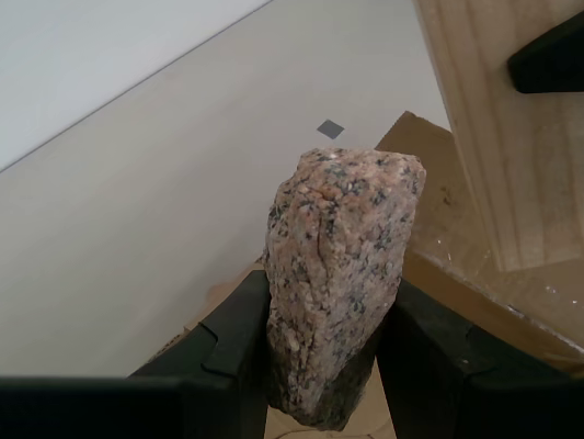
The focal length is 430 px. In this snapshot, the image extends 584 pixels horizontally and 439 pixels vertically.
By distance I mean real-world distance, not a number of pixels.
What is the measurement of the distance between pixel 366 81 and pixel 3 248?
1.526 feet

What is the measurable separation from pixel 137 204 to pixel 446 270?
30.8 centimetres

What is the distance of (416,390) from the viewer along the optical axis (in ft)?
0.245

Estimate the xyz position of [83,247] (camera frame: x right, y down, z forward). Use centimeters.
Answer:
(-20.2, 2.7, 40.8)

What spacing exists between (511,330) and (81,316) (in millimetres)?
339

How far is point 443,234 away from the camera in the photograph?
11.19 inches

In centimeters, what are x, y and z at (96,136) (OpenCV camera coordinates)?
(-22.8, -9.6, 49.1)

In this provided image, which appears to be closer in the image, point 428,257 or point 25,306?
point 428,257

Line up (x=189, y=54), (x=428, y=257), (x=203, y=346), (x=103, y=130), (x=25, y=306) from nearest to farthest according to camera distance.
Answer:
(x=203, y=346) < (x=428, y=257) < (x=25, y=306) < (x=103, y=130) < (x=189, y=54)

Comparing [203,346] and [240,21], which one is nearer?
[203,346]

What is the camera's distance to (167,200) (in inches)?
17.54

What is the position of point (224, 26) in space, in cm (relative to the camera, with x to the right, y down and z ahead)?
(-10.1, -28.4, 63.0)

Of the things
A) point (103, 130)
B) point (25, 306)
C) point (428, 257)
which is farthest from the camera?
point (103, 130)

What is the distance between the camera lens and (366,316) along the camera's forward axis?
0.081 m

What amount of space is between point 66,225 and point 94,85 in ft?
0.605

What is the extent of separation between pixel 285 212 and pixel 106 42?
0.499m

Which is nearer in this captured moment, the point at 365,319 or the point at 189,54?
the point at 365,319

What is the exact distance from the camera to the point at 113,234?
418 mm

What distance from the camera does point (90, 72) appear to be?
1.596 feet

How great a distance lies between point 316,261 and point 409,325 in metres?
0.021

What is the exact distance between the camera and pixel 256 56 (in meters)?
0.596

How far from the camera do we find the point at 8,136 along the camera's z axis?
444 mm

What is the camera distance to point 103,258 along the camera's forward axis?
402 mm
